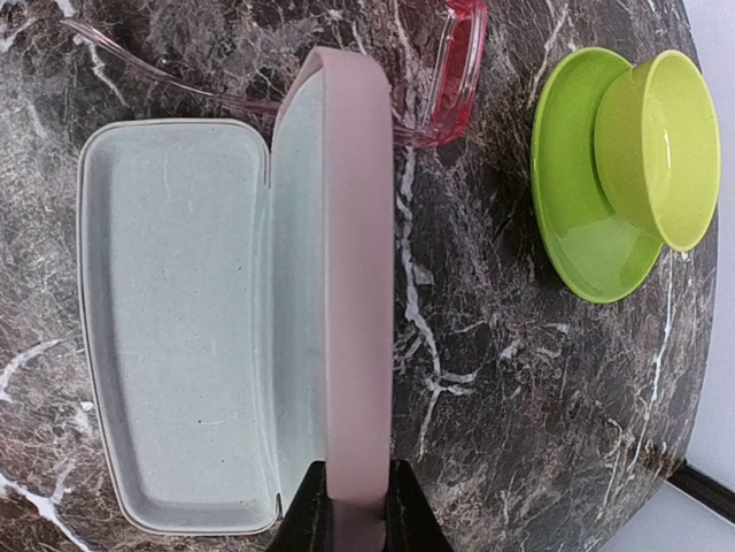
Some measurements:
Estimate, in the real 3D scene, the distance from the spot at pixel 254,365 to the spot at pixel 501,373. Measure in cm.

roughly 13.6 centimeters

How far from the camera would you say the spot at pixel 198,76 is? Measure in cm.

roughly 12.8 centimeters

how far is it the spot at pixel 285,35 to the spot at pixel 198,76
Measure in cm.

roughly 3.8 centimeters

